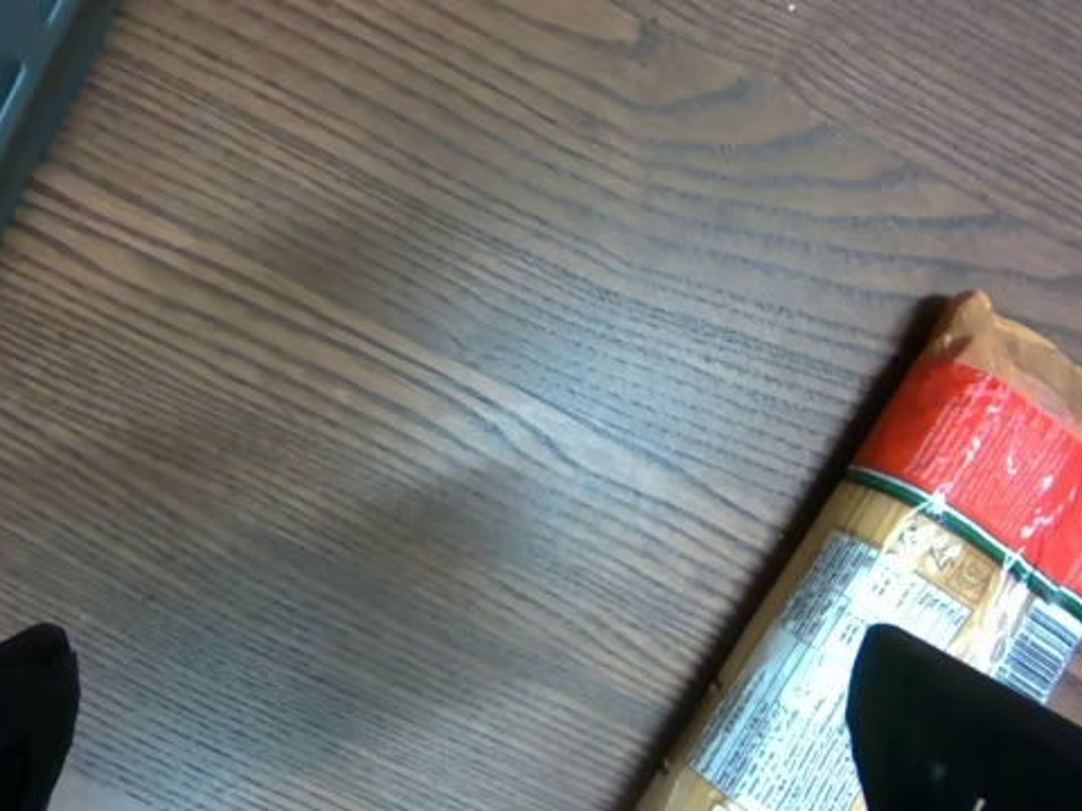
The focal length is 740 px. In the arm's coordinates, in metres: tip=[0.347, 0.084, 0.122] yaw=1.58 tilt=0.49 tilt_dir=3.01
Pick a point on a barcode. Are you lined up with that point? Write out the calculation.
Barcode: pixel (1031, 665)
Going straight down, the gripper lands at: (416, 527)
Offset right in the image ≈ 0.175 m
Offset up in the image ≈ -0.035 m
Image right, in the arm's axes = (cos(yaw), sin(yaw)) = (cos(1.58), sin(1.58)) = (-0.009, 1.000)
Image up, in the arm's axes = (-sin(yaw), cos(yaw)) = (-1.000, -0.009)
Move = offset right × image right + offset up × image up = 0.175 × (-0.009, 1.000) + (-0.035) × (-1.000, -0.009) = (0.033, 0.175) m
New position = tip + move = (0.347, 0.084) + (0.033, 0.175) = (0.380, 0.259) m
Distance to move = √(0.033² + 0.175²) = 0.178 m
Lined up (within 0.02 m)? 0.178 ≥ 0.02, so no
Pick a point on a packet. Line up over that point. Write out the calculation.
Packet: pixel (997, 505)
Going straight down, the gripper lands at: (416, 527)
Offset right in the image ≈ 0.162 m
Offset up in the image ≈ 0.011 m
Image right, in the arm's axes = (cos(yaw), sin(yaw)) = (cos(1.58), sin(1.58)) = (-0.009, 1.000)
Image up, in the arm's axes = (-sin(yaw), cos(yaw)) = (-1.000, -0.009)
Move = offset right × image right + offset up × image up = 0.162 × (-0.009, 1.000) + 0.011 × (-1.000, -0.009) = (-0.012, 0.162) m
New position = tip + move = (0.347, 0.084) + (-0.012, 0.162) = (0.335, 0.246) m
Distance to move = √((-0.012)² + 0.162²) = 0.162 m
Lined up already (within 0.02 m)? 0.162 ≥ 0.02, so no
